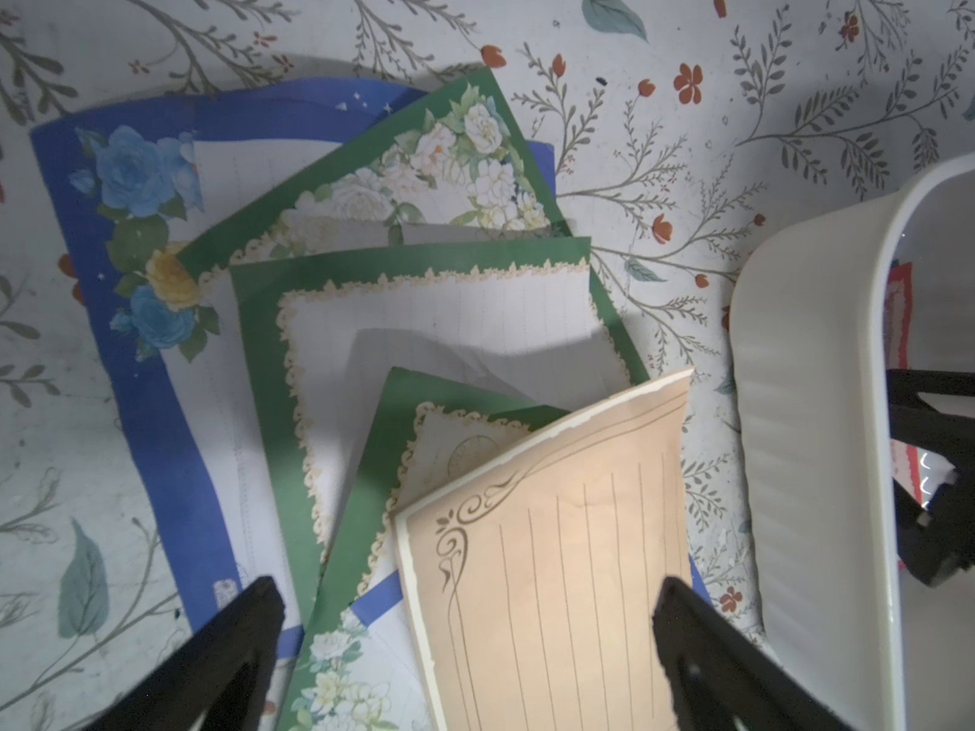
Measured from the fingertips in the gripper frame, the green-bordered sheet @ (444, 424) lies 0.007 meters to the left, 0.012 meters up and 0.048 meters forward.
The white storage box @ (887, 646) lies to the gripper's right.
In the gripper's frame, the white storage box @ (887, 646) sits relative to its pointing line, up or down, at 0.060 meters down.
The white storage box @ (887, 646) lies ahead of the gripper tips, along the gripper axis, by 0.025 meters.
